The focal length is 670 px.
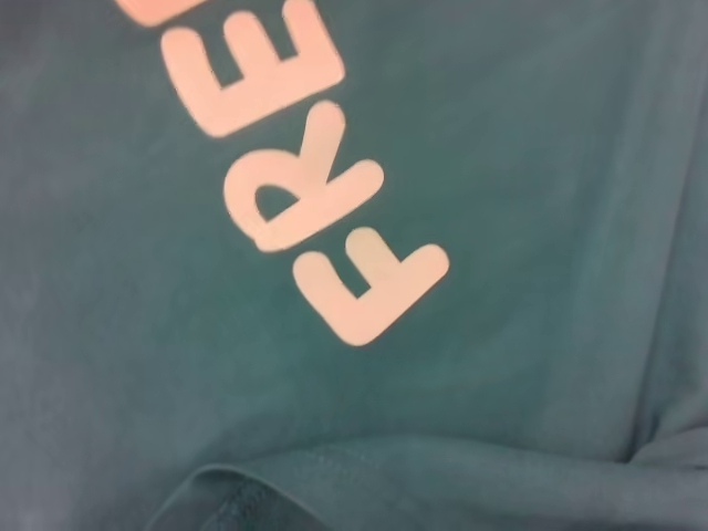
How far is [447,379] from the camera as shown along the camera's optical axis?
215 millimetres

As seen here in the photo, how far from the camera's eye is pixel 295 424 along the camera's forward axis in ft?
0.646

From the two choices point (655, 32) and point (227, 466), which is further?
point (655, 32)

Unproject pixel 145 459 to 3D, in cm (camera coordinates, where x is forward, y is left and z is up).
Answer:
(18.2, 5.8, -5.2)

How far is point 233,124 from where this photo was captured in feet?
0.671

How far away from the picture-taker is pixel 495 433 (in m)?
0.217

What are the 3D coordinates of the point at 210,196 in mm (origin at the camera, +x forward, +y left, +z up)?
(199, 44, 21)

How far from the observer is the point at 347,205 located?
0.213 meters

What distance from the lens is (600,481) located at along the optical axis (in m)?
0.213

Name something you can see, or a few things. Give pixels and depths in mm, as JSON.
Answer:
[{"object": "letters", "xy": [321, 210], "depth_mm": 210}]

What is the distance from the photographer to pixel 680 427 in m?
0.241

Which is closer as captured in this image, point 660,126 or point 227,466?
point 227,466

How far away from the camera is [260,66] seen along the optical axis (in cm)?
21.0

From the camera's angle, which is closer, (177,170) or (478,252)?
(177,170)

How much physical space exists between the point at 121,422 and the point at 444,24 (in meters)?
0.165

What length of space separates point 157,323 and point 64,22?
0.294 ft

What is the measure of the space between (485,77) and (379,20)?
0.137 feet
